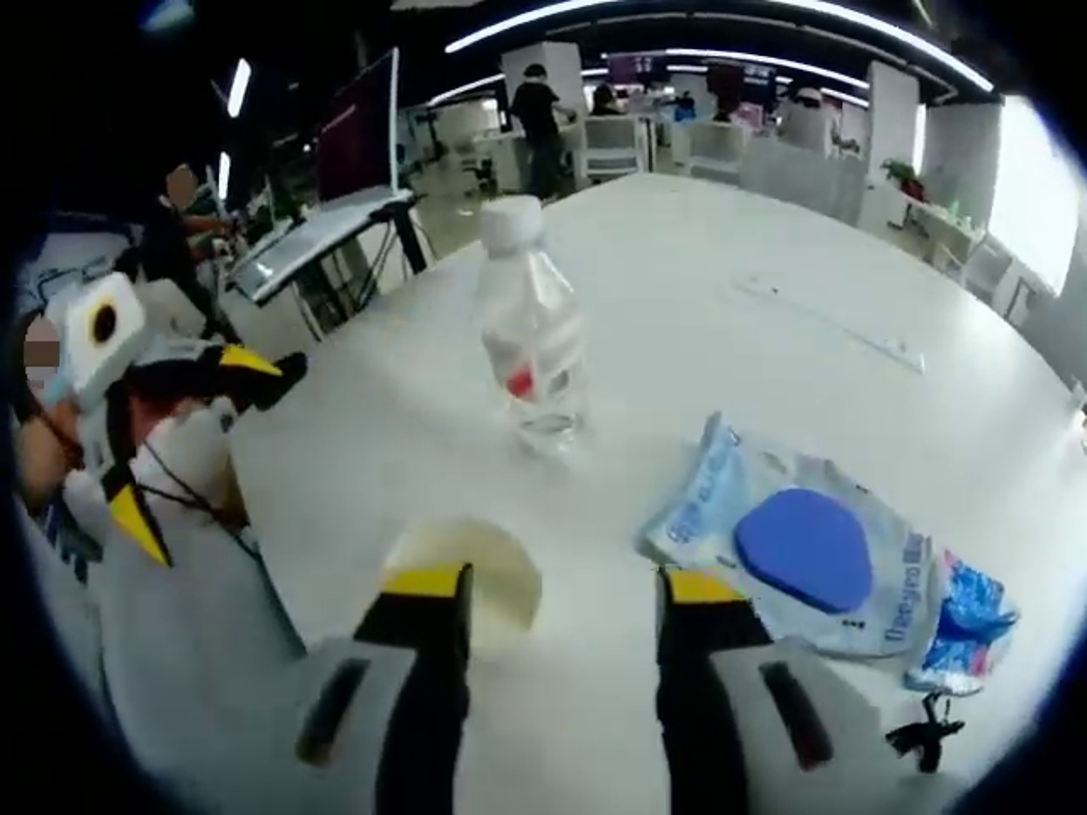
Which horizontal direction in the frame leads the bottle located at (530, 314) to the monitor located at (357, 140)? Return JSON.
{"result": "left"}

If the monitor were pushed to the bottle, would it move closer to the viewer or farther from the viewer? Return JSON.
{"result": "closer"}

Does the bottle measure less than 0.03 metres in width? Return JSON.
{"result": false}

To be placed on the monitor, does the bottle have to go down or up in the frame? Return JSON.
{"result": "up"}

